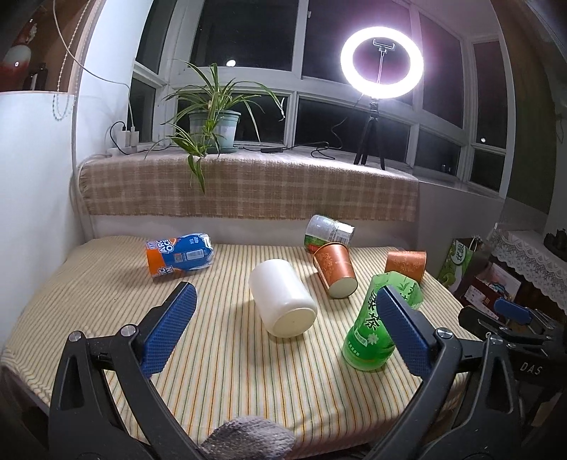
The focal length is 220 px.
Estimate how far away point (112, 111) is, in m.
0.48
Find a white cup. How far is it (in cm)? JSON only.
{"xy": [286, 307], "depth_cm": 24.1}
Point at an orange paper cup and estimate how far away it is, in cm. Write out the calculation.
Pixel: (331, 259)
Endpoints: (319, 275), (352, 265)
Apparent size = √((352 - 319)² + (275 - 265)²) = 34 px
Real size ≈ 5.9 cm
Depth = focal length × real size / apparent size = 220 × 5.9 / 34 = 38.2 cm
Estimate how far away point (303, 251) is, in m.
0.50
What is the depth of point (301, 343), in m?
0.26
